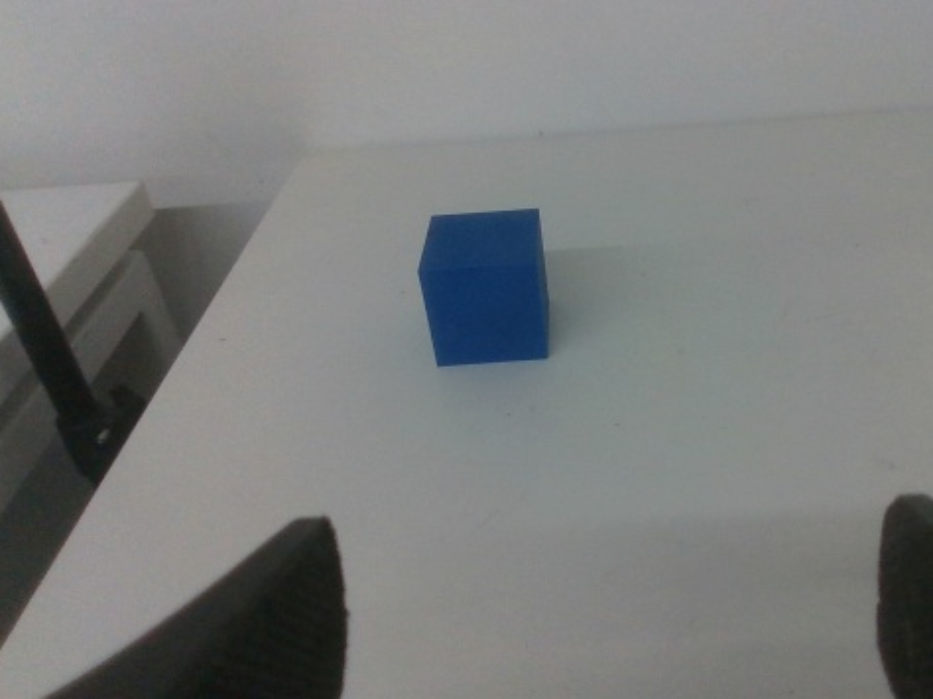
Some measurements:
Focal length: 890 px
1. aim check on the blue cube, tolerance 20 mm
True or false?
False.
2. What's the remaining forward stroke to the dark rod? [mm] Number only.
273
3. how far do the fingers have to go forward to get to the blue cube
[mm] Number only.
253
4. Which way to the dark rod from the tool tip, left or right?
left
